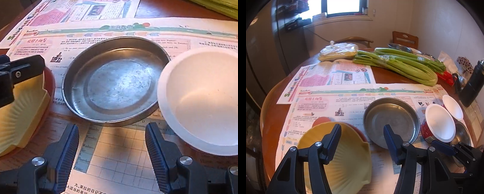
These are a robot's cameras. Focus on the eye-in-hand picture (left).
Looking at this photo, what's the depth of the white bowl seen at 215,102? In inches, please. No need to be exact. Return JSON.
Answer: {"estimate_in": 7}
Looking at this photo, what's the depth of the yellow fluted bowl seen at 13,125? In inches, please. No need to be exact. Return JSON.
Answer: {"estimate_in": 8}
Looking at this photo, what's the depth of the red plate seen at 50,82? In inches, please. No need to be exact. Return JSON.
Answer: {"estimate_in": 8}
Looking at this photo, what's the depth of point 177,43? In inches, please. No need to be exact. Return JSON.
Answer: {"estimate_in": 9}
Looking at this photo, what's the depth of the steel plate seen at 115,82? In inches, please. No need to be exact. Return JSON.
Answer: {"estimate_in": 9}
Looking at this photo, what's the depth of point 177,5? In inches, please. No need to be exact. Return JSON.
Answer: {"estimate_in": 12}
